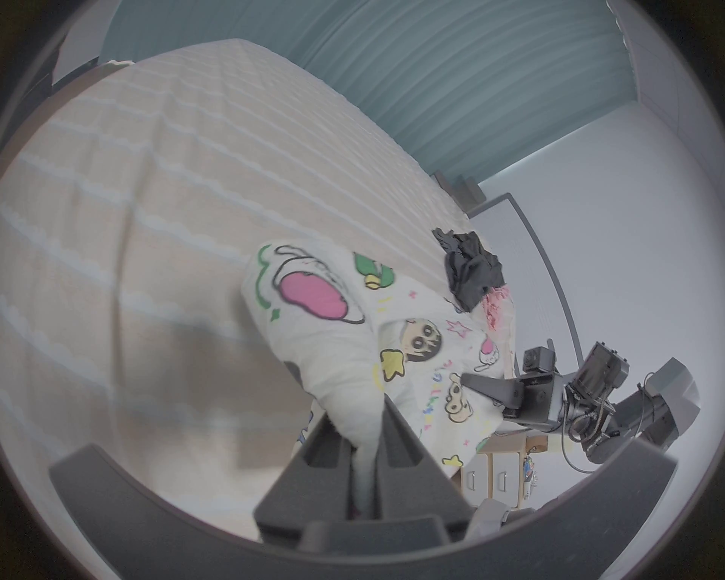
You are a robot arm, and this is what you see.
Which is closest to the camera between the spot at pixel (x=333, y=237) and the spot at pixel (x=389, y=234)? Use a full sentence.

For the spot at pixel (x=333, y=237) versus the spot at pixel (x=389, y=234), closer to the camera is the spot at pixel (x=333, y=237).

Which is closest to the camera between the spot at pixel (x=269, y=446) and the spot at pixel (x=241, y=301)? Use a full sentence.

For the spot at pixel (x=269, y=446) versus the spot at pixel (x=241, y=301), closer to the camera is the spot at pixel (x=269, y=446).

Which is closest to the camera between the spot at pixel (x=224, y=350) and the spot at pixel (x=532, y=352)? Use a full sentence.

For the spot at pixel (x=224, y=350) versus the spot at pixel (x=532, y=352), closer to the camera is the spot at pixel (x=224, y=350).

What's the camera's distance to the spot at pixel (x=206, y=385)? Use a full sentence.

The spot at pixel (x=206, y=385) appears at a camera distance of 12.3cm.

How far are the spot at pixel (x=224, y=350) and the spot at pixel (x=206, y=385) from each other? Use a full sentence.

The segment joining the spot at pixel (x=224, y=350) and the spot at pixel (x=206, y=385) has a length of 3.4cm.

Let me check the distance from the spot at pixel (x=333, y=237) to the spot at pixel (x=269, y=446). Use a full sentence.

The estimated distance from the spot at pixel (x=269, y=446) to the spot at pixel (x=333, y=237) is 28.0cm.

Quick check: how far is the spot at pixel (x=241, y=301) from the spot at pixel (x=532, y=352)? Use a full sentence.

The 3D distance between the spot at pixel (x=241, y=301) and the spot at pixel (x=532, y=352) comes to 33.4cm.

